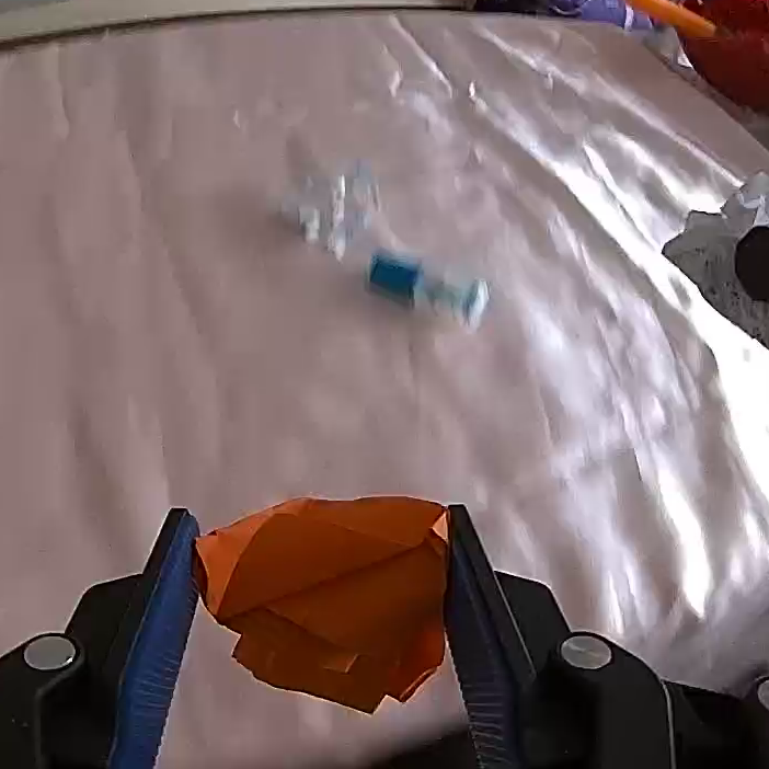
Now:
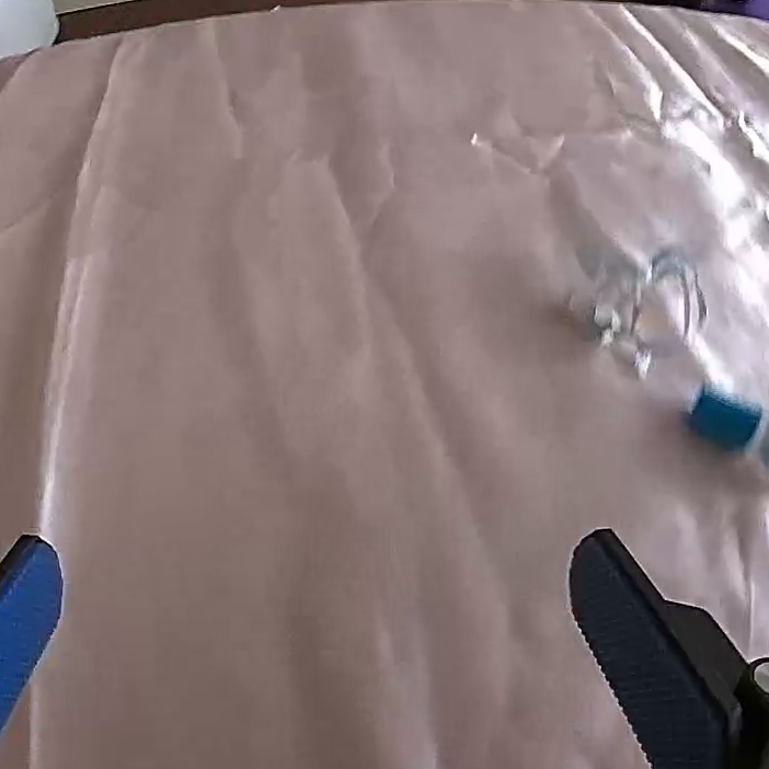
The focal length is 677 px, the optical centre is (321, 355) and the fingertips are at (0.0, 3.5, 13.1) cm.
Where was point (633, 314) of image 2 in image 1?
[332, 216]
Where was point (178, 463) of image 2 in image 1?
[5, 327]
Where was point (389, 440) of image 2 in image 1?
[146, 299]
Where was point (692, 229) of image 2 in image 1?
[401, 164]
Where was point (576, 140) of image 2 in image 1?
[316, 110]
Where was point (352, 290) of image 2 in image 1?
[131, 214]
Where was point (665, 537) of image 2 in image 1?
[347, 354]
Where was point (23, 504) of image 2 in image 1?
out of view
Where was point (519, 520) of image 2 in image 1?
[234, 341]
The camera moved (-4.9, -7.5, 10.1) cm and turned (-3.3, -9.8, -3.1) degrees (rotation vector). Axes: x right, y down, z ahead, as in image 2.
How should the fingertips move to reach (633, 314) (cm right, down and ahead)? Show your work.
Same point in image 1: (332, 216)
Lens distortion: too large to triangulate
Estimated depth ≈ 24.5 cm
Right of the camera ≈ 12.2 cm
Down from the camera ≈ -1.6 cm
Offset = (right, down, depth) − fingertips = (12.2, -1.6, 24.5) − (0.0, 3.5, 13.1) = (12.2, -5.1, 11.4) cm
If I closed now, would that point be between the fingertips? no
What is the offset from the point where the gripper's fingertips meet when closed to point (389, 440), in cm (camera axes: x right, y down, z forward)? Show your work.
Same point in image 1: (146, 299)
Lens distortion: small
Corrected for the turn = (146, 299) rotated by (3.3, 9.8, 3.1) degrees = (269, 255)
Shift in y = 255 − 440 = -185 px
Pixels from centre = 255 − 355 = -100 px
Depth = (focal length × move down − pixels from centre × move ahead) ÷ shift = (677 × (-7.5) − (-100) × 10.1) ÷ (-185) = (-5077.5 − (-1010)) ÷ (-185) = -4067.5 ÷ (-185) = 22.0 cm
Right of the camera = (x − centre x) × depth ÷ focal length = (389 − 321) × 22.0 ÷ 677 = 2.2 cm
Down from the camera = (y − centre y) × depth ÷ focal length = (440 − 355) × 22.0 ÷ 677 = 2.8 cm
Offset = (right, down, depth) − fingertips = (2.2, 2.8, 22.0) − (0.0, 3.5, 13.1) = (2.2, -0.7, 8.9) cm
If I closed now, would that point be between the fingertips? no
